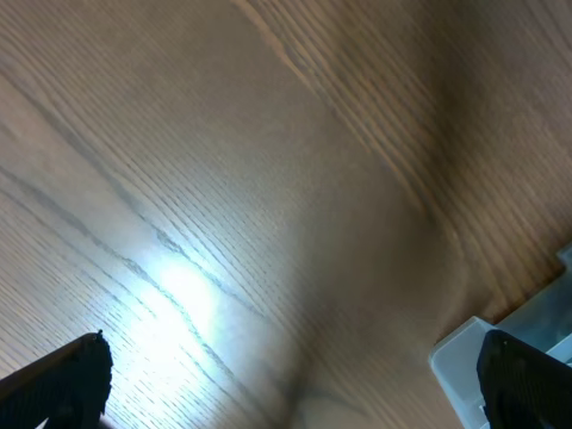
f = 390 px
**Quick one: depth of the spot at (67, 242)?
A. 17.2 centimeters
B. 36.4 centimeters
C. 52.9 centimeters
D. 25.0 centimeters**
B

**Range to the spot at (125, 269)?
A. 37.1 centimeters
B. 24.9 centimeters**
A

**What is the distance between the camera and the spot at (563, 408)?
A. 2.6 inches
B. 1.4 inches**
A

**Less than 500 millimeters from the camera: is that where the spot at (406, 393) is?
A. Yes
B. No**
A

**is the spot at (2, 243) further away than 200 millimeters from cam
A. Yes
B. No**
A

